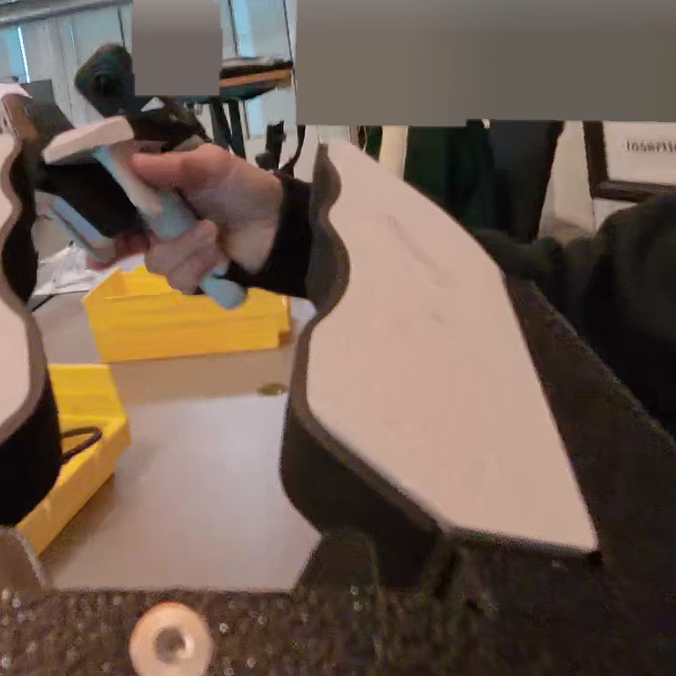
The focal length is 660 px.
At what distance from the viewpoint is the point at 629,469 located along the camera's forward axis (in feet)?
0.26

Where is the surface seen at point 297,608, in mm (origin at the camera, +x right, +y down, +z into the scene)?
(-4, 20, 58)

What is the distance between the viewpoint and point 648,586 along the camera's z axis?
0.231 feet

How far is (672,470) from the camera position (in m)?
0.08

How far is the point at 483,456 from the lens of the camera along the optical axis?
0.08 metres

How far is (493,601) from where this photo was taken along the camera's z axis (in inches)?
2.63

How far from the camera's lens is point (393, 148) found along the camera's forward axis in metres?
1.10

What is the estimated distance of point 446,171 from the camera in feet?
4.17

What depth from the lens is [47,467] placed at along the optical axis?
0.08 meters

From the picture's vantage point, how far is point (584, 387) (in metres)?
0.09
